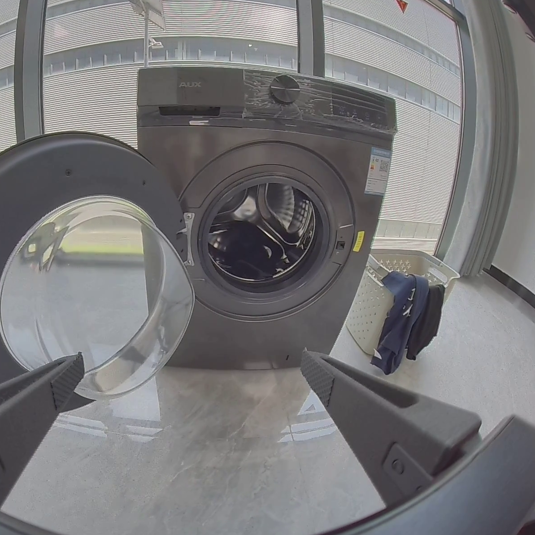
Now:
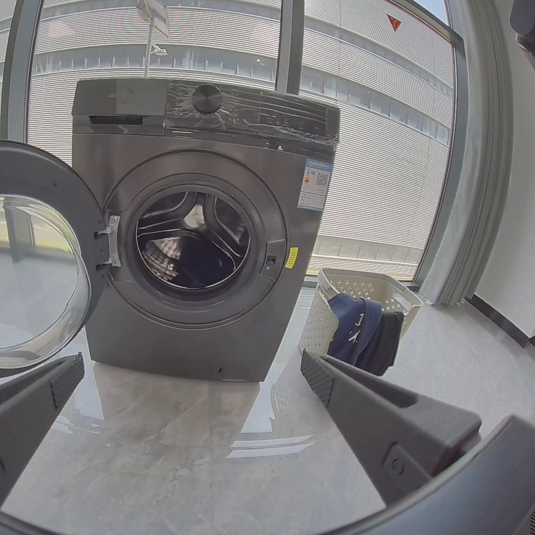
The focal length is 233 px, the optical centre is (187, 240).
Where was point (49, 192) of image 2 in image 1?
[138, 190]
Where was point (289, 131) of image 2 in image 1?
[358, 121]
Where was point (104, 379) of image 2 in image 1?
[171, 382]
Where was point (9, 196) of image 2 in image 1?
[102, 197]
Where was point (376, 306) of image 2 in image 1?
[423, 280]
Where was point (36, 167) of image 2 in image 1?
[126, 162]
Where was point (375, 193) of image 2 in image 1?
[396, 172]
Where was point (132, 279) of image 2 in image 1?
[205, 277]
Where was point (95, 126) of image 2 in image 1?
[166, 118]
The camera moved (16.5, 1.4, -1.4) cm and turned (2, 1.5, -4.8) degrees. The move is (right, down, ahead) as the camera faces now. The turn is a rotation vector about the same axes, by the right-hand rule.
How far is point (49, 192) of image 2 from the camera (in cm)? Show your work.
In image 1: (138, 190)
Lens distortion: too large to triangulate
Depth ≈ 37.0 cm
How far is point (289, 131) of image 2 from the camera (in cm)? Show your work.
In image 1: (358, 121)
Lens distortion: too large to triangulate
Depth ≈ 42.4 cm
